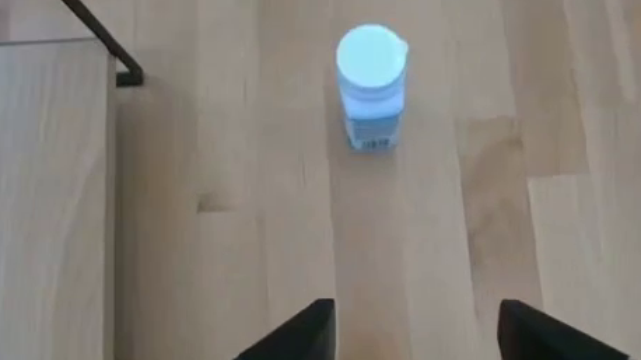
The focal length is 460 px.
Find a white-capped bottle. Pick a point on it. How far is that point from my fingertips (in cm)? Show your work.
Where the fingertips would meet: at (419, 325), depth ≈ 10.9 cm
White-capped bottle: at (371, 51), depth ≈ 25.2 cm
Ahead = object depth - fingertip depth = 25.2 - 10.9 = 14.3 cm
Right of the fingertips ≈ -1.2 cm
Down from the fingertips ≈ -12.8 cm
Straight-line distance = √(ahead² + right² + down²) = √(14.3² + (-1.2)² + (-12.8)²) = 19.2 cm
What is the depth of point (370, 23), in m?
0.35
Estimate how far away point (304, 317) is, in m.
0.10
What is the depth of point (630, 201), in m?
0.33
